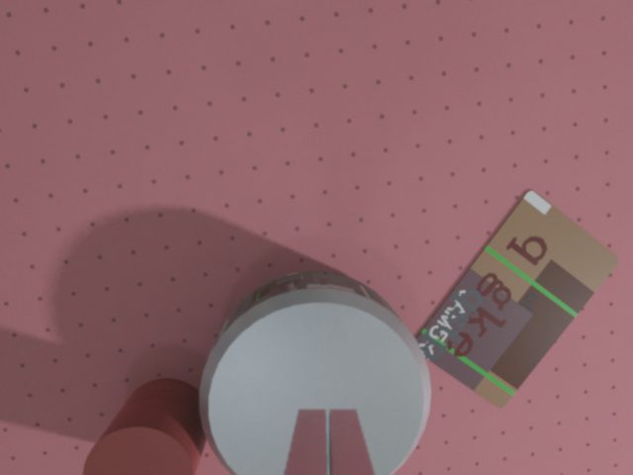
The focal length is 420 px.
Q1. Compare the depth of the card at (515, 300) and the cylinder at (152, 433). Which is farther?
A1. card

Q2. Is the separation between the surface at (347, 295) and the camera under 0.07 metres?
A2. no

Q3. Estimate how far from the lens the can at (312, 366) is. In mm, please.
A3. 146

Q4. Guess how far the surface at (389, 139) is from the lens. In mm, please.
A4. 171

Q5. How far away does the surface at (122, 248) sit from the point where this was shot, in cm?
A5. 17.1

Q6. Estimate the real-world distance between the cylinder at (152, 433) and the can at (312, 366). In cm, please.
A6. 6.0

